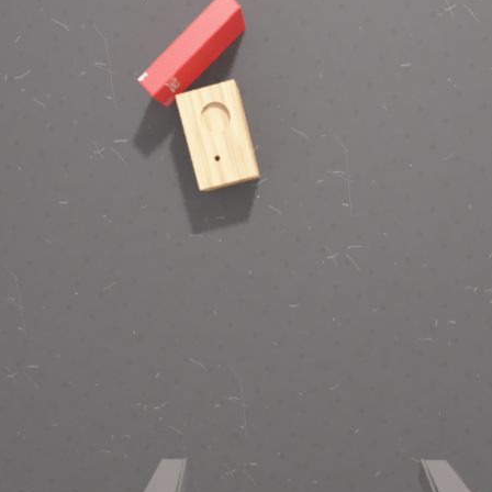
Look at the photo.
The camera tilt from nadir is 6 deg.
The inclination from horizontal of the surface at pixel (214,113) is 0 deg.
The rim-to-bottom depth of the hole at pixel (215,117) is 0.5 centimeters.
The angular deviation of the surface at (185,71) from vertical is 1 deg.
